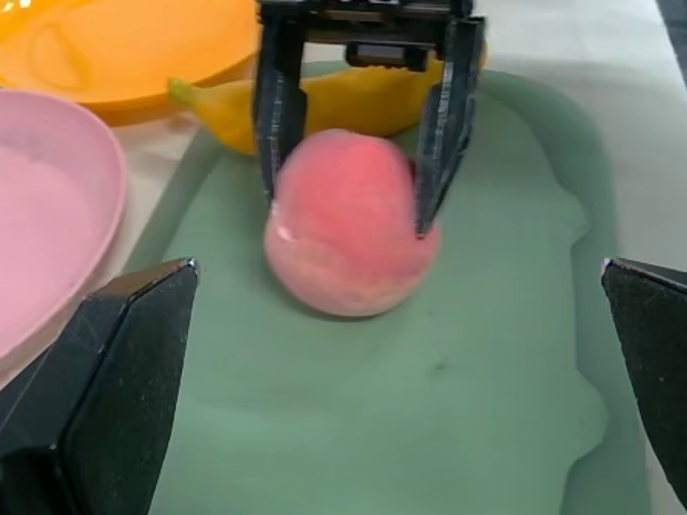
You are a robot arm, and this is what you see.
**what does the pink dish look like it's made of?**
It looks like plastic.

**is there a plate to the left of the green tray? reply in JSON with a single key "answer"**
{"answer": "yes"}

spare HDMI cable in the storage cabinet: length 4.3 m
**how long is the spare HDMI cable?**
The spare HDMI cable is 4.3 m long.

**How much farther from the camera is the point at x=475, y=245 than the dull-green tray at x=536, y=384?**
4.3 cm

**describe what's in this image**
A black gripper holds a pinkish, peach-like round object over a green tray, with a yellow banana behind it and pink and orange dishes off to the left.

